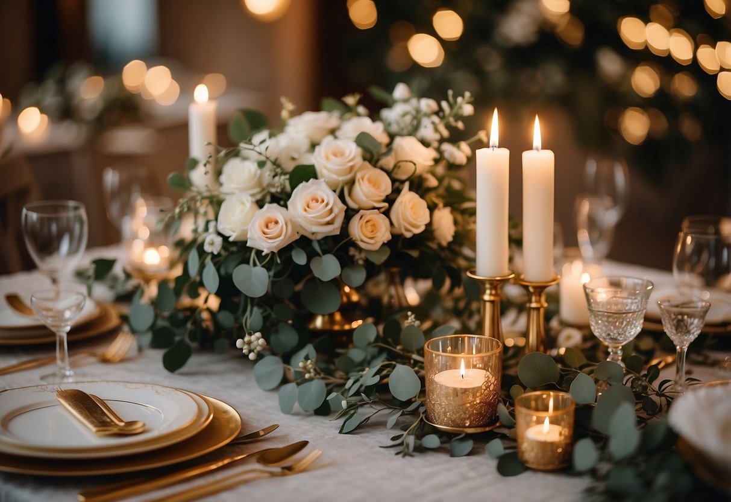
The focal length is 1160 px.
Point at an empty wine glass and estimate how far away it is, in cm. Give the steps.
Location: (682, 329)
Endpoints: (679, 391), (683, 298)
Apparent span = √((683 − 679)² + (391 − 298)²) = 93 px
Physical span ≈ 10.6 cm
Distance from the camera = focal length × physical span / apparent span = 1160 × 10.6 / 93 = 132.2 cm
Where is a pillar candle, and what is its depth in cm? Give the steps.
Location: (493, 208)
Endpoints: (491, 277), (496, 108)
Apparent span = √((496 − 491)² + (277 − 108)²) = 169 px
Physical span ≈ 19.4 cm
Distance from the camera = focal length × physical span / apparent span = 1160 × 19.4 / 169 = 133.2 cm
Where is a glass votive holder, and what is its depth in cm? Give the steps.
Location: (463, 382)
Endpoints: (462, 432), (463, 334)
Apparent span = √((463 − 462)² + (432 − 334)²) = 98 px
Physical span ≈ 10.4 cm
Distance from the camera = focal length × physical span / apparent span = 1160 × 10.4 / 98 = 123.1 cm
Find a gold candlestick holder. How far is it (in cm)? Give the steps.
Location: (536, 312)
Endpoints: (536, 282), (536, 351)
Apparent span = 351 − 282 = 69 px
Physical span ≈ 8.2 cm
Distance from the camera = focal length × physical span / apparent span = 1160 × 8.2 / 69 = 137.9 cm
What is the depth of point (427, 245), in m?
1.500
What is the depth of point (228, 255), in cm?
146.7
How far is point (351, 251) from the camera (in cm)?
142.6
